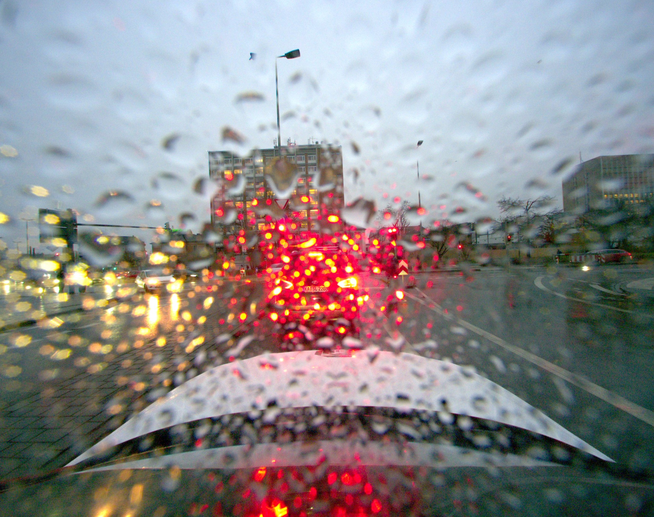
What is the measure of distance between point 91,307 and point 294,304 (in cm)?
1079

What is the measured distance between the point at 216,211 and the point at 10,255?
141 feet

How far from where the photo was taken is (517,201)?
44508 mm

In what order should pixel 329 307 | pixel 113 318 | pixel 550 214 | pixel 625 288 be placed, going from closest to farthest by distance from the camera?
pixel 329 307 < pixel 113 318 < pixel 625 288 < pixel 550 214

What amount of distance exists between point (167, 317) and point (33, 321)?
836cm

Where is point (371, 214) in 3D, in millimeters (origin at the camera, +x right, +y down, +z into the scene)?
(2542, -2692, 15816)

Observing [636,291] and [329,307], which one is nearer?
[329,307]

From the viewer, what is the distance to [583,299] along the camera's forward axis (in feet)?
25.8

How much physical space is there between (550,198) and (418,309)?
4737cm

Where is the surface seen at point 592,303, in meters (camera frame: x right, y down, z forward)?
(7.82, 1.37, 7.32)

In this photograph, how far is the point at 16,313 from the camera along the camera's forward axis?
9.52 m

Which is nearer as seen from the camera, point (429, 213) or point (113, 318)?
point (113, 318)

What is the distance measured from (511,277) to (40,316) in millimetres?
21113

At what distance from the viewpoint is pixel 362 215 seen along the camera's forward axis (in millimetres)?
15899

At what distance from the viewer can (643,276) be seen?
1145cm

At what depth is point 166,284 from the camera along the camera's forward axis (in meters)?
16.0

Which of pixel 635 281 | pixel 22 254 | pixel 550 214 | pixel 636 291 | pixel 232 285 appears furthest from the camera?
pixel 22 254

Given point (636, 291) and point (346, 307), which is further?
point (636, 291)

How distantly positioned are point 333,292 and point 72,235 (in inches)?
923

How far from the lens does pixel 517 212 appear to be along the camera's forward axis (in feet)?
151

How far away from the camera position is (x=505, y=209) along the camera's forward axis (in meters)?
45.8

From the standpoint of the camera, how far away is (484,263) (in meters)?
35.6

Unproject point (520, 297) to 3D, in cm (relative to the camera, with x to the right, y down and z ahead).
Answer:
(656, 139, 850)
